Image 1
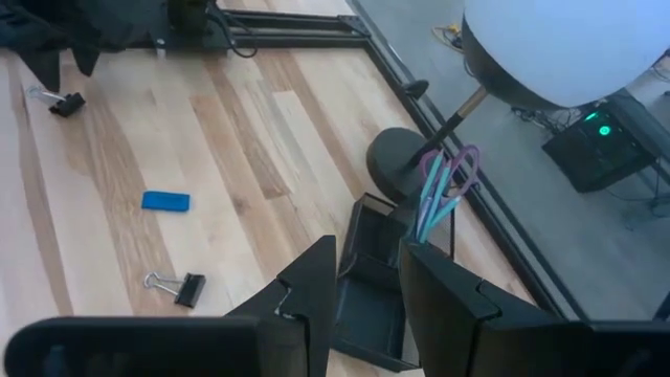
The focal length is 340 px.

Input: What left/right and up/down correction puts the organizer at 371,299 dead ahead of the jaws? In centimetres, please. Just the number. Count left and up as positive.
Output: [-3.5, -22.6]
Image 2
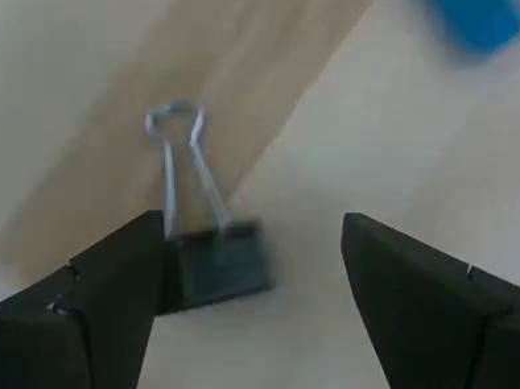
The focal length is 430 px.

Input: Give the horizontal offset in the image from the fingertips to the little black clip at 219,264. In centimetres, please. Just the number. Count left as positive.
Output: +0.9
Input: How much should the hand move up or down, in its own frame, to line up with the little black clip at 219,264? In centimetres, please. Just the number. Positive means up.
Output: -1.1
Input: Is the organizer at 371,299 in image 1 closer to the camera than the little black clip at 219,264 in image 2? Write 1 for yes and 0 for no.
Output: 0
